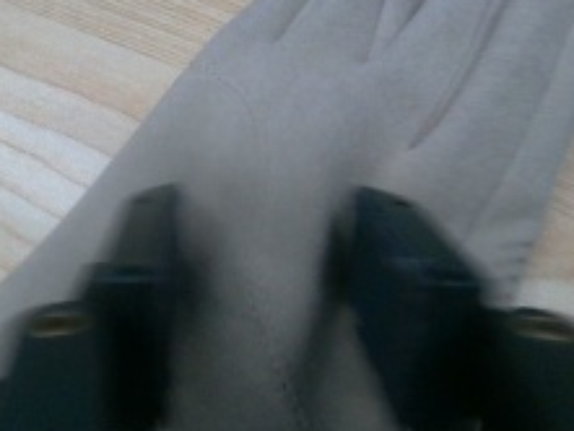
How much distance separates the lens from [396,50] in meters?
0.127

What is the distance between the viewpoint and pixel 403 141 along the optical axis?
114 millimetres

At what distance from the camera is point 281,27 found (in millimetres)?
134

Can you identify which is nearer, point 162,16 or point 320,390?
point 320,390

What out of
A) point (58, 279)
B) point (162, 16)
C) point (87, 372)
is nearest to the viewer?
point (87, 372)

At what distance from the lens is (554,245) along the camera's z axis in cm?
12.4

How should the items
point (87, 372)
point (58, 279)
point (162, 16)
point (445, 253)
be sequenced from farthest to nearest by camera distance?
point (162, 16), point (58, 279), point (445, 253), point (87, 372)

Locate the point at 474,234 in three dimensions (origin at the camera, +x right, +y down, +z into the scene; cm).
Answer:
(3.3, 0.3, 10.7)

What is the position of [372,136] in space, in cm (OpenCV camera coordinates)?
(1.6, -1.5, 11.2)

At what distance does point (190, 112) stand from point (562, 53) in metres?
0.079

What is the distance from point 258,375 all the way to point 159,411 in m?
0.020

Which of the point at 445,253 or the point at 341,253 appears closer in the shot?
the point at 445,253

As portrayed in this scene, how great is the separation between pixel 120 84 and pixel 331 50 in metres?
0.052

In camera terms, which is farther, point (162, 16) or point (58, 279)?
point (162, 16)

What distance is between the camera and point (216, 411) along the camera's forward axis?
0.285 feet

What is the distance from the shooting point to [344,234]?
0.101 meters

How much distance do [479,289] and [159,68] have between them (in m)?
0.099

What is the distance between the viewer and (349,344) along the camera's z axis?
9.4 centimetres

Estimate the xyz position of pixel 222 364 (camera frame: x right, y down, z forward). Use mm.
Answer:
(-11, 24, 90)

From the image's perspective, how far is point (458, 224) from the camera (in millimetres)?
106

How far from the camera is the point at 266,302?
9.5cm

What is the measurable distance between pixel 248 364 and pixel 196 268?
1.9cm
